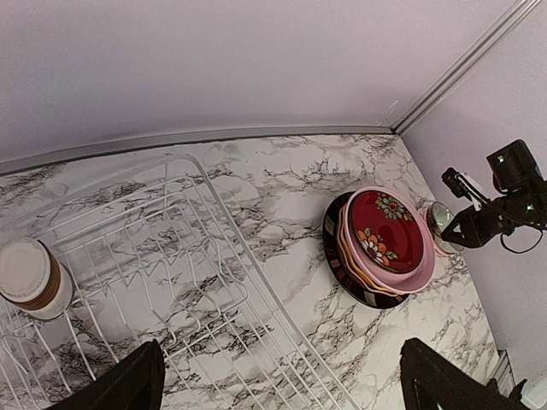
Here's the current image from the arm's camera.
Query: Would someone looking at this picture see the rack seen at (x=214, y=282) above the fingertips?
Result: yes
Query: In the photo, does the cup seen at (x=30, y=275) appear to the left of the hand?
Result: yes
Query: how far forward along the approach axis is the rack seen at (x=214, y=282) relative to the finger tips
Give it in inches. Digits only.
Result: 9.5
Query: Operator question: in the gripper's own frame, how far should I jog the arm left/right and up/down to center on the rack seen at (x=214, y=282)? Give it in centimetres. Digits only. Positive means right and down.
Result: [-9.0, 15.5]
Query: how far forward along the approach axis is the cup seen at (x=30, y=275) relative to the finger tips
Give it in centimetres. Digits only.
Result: 8.8
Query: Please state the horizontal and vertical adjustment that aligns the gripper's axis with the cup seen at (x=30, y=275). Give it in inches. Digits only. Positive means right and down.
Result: [-9.1, 1.8]
